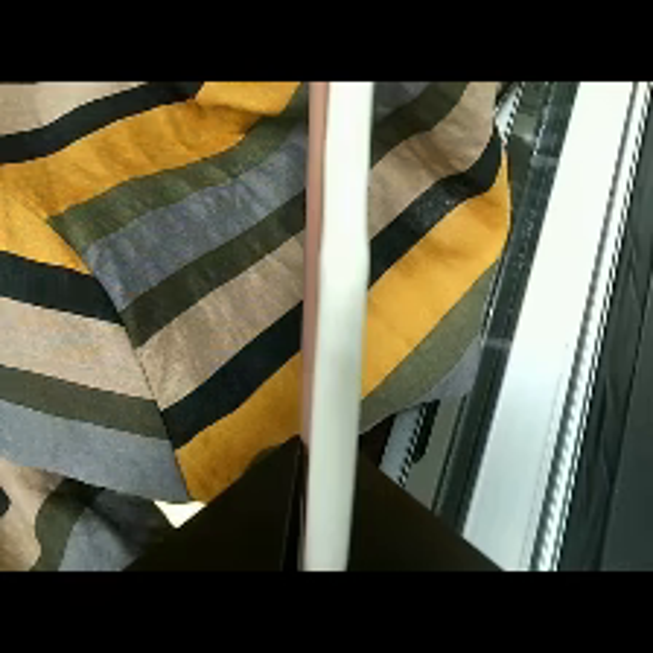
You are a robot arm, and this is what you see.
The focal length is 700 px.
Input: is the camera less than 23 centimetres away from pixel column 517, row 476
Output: no
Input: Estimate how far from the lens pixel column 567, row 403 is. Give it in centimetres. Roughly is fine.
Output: 30 centimetres
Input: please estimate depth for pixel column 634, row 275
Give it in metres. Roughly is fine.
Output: 0.33 metres
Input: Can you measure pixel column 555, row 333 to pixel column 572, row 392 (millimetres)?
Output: 28 millimetres
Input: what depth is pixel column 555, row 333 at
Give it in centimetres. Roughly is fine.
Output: 32 centimetres
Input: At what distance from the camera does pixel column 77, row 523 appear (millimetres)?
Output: 221 millimetres
